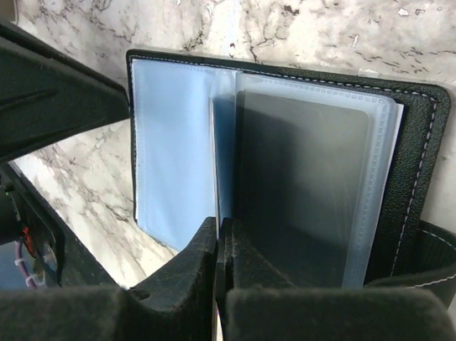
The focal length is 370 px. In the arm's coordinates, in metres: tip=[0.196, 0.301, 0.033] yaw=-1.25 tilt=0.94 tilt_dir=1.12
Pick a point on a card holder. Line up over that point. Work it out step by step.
Card holder: pixel (199, 93)
Where the gripper would land: (258, 210)
Gap right in the picture ≈ -0.028 m
Gap up in the picture ≈ 0.052 m
Picture right, in the arm's axes = (cos(yaw), sin(yaw)) = (cos(-1.25), sin(-1.25)) = (0.315, -0.949)
Picture up, in the arm's axes = (-sin(yaw), cos(yaw)) = (0.949, 0.315)
Move = gap right * picture right + gap up * picture up = -0.028 * (0.315, -0.949) + 0.052 * (0.949, 0.315) = (0.041, 0.043) m
New position = tip + move = (0.196, 0.301) + (0.041, 0.043) = (0.237, 0.344) m
Length of the move = sqrt(0.041^2 + 0.043^2) = 0.059 m
Lined up already (within 0.02 m)? 0.059 >= 0.02, so no
